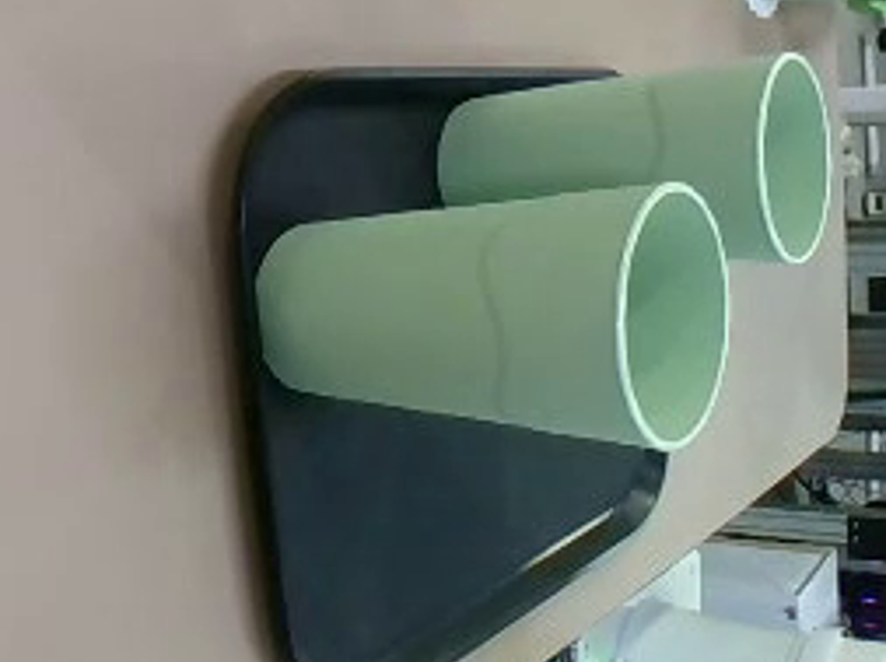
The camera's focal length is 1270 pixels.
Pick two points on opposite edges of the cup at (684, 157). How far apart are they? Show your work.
Physical size ≈ 17.1 cm
Edges: (439, 157), (831, 157)
Size in pixels = 831 − 439 = 392 px
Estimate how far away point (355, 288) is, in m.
0.433
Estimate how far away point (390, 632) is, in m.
0.545
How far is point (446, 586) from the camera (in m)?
0.578
